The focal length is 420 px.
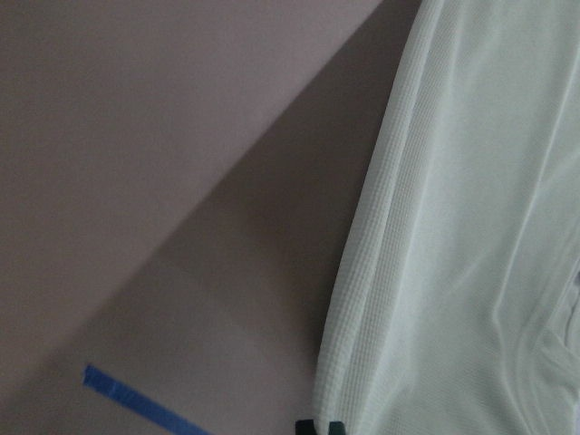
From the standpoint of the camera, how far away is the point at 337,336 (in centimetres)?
18.2

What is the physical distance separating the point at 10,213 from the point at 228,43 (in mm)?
149

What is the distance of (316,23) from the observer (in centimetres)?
26.5

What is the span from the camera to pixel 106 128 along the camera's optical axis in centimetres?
22.4

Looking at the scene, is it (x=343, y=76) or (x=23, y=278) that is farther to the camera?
(x=343, y=76)

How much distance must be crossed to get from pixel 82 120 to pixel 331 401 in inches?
7.19

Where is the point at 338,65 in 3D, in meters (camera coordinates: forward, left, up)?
(0.273, -0.031, 0.100)

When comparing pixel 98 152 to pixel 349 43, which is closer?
pixel 98 152

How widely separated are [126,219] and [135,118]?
56 mm

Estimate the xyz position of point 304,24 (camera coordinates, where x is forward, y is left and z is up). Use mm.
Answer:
(262, -9, 121)

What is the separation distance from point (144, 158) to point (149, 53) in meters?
0.057

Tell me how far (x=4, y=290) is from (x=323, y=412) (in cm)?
16.9

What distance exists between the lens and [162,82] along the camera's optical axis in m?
0.235

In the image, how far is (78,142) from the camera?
218mm

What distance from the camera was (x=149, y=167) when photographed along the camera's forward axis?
9.21 inches

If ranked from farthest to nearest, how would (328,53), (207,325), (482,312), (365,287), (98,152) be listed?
(482,312) > (328,53) > (207,325) > (98,152) > (365,287)

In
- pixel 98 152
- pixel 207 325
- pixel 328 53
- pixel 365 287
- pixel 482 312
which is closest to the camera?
pixel 365 287

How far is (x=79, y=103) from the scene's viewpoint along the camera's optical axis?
217 millimetres

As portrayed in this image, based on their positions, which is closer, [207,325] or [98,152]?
[98,152]

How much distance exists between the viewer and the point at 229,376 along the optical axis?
0.823 ft

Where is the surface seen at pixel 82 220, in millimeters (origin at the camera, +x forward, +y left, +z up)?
(222, 109, 0)

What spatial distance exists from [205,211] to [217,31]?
0.105m

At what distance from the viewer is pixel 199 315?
241 millimetres
